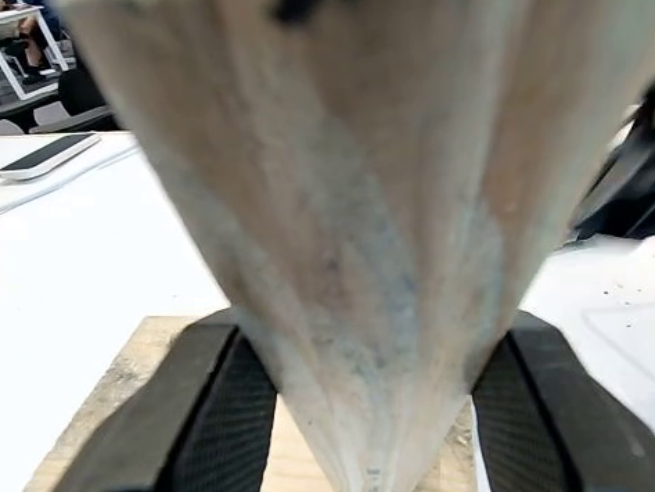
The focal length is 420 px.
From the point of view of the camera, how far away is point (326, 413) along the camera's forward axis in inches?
3.31

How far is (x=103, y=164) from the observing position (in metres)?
0.592

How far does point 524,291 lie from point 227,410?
0.049 meters

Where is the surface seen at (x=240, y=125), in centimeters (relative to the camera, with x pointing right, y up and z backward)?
(-0.8, 1.2, -4.3)

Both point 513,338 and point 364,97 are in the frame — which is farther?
point 513,338

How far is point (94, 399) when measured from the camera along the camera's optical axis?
0.261m

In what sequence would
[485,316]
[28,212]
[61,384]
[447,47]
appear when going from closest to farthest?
[447,47], [485,316], [61,384], [28,212]

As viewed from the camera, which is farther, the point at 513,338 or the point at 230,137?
the point at 513,338

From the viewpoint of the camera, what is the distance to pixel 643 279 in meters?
0.287

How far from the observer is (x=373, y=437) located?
0.089 meters

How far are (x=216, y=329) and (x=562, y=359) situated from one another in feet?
0.186

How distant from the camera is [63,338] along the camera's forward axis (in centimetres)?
30.8

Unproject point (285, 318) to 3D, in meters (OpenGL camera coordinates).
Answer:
(-0.006, -0.011, -0.062)

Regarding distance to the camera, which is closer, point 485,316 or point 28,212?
point 485,316

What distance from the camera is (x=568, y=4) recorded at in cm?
3.5

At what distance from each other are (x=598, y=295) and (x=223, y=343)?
0.297 meters

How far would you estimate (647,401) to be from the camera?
0.212 m

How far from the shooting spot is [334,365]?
0.068 meters

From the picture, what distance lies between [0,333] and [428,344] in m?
0.366

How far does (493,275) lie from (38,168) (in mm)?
668

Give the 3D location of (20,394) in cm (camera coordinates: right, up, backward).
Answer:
(-19.1, -9.3, -27.5)

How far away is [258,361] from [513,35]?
6.2cm

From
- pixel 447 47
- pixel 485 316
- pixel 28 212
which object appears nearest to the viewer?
pixel 447 47
